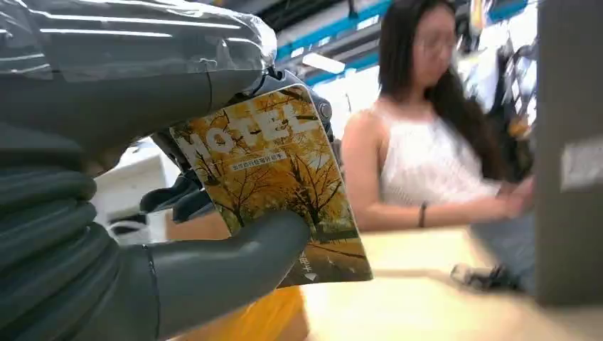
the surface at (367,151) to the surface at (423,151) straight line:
0.141 m.
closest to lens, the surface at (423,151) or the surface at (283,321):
The surface at (283,321).
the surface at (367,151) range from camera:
0.783 m.
